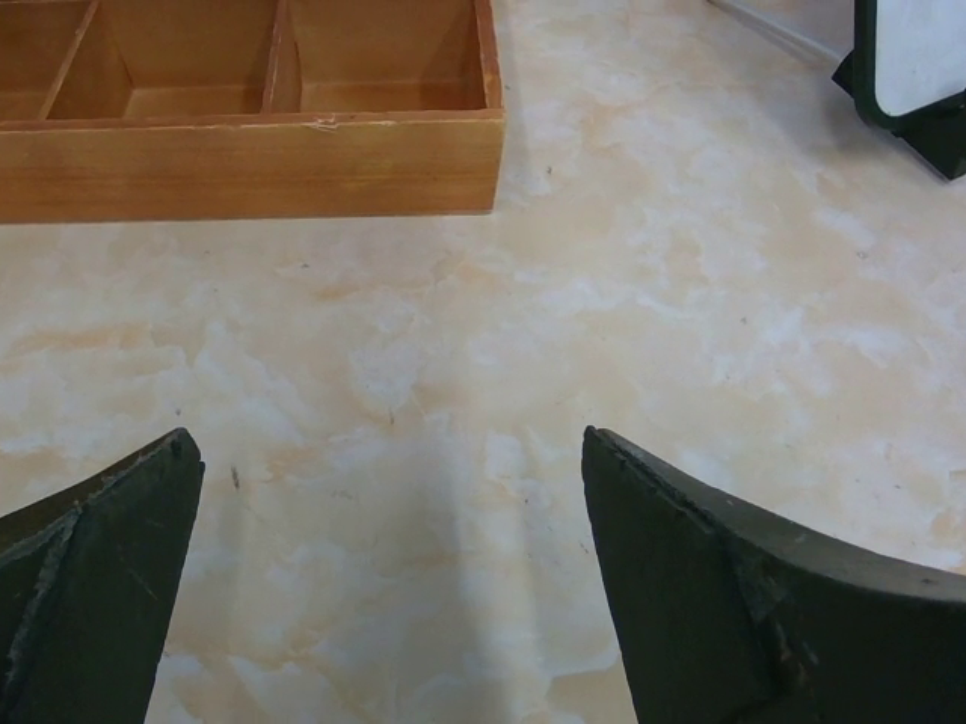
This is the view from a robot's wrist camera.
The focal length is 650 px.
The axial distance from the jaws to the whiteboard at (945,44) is 7 in.
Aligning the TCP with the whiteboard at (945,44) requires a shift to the right.
